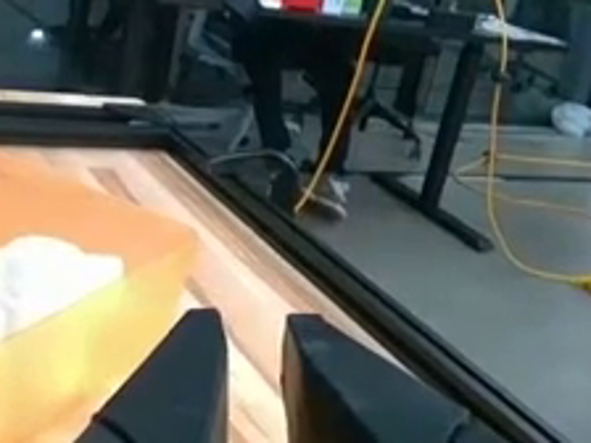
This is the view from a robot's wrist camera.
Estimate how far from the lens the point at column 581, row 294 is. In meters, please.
3.212
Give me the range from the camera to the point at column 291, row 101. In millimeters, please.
3174
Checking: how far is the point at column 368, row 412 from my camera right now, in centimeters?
7.8
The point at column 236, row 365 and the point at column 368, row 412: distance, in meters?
0.420
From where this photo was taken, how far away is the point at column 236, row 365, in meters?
0.491
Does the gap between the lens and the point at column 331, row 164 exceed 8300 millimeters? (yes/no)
No
